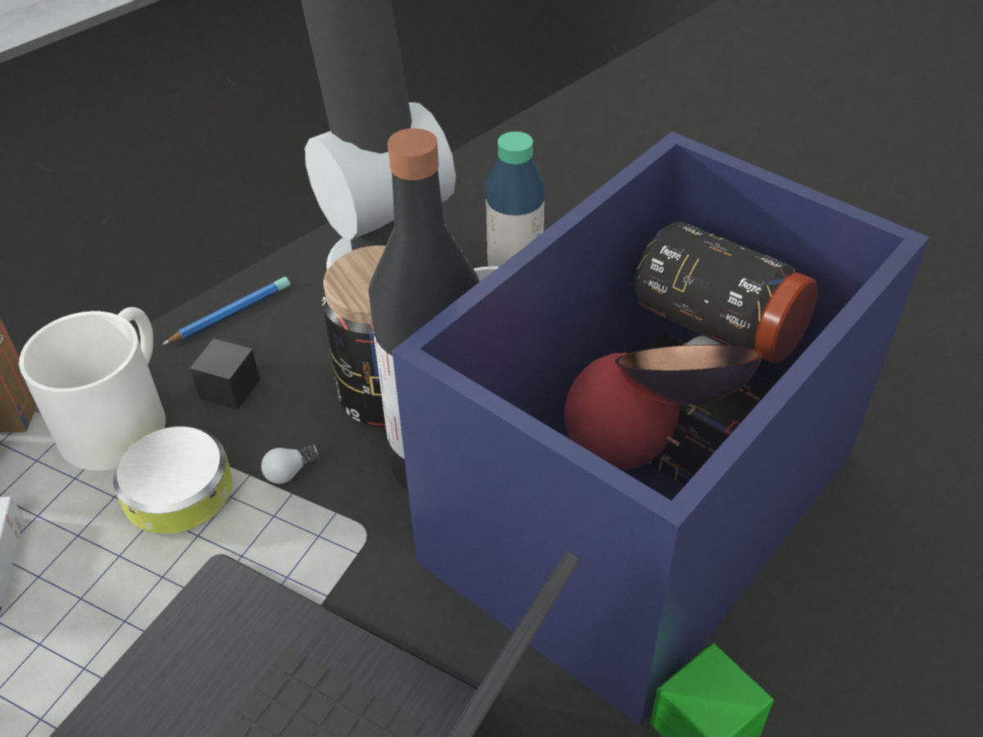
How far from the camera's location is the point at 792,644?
0.72 m

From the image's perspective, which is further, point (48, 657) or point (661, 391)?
point (48, 657)

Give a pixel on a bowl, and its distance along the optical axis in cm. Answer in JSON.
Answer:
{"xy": [689, 380], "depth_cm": 64.4}

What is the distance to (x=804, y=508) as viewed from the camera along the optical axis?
2.591 feet

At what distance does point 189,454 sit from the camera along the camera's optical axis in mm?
803

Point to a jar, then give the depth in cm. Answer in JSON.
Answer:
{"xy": [725, 291], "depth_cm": 71.5}

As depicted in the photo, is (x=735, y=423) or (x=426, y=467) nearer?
(x=426, y=467)

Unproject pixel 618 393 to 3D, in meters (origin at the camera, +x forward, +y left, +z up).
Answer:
(0.711, -0.087, -0.017)

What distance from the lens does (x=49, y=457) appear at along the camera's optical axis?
33.42 inches

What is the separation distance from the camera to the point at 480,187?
1.10 meters

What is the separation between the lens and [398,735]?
0.67m

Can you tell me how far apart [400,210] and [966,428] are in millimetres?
515

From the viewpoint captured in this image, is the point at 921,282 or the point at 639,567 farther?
the point at 921,282

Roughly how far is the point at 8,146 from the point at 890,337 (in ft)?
2.87

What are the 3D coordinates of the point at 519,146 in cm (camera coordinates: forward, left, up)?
(89.1, -2.4, 19.0)

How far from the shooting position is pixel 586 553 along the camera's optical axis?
0.60 m

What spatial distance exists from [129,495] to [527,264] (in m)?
0.35

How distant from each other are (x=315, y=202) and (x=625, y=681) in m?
0.94

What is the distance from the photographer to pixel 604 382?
2.353ft
